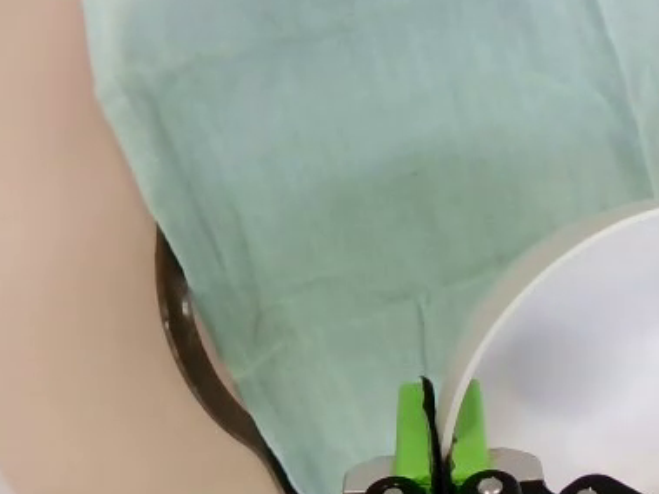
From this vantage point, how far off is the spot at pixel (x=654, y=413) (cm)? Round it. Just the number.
17
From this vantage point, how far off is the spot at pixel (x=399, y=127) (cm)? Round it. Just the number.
23
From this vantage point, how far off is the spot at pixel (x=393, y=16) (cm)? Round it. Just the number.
22
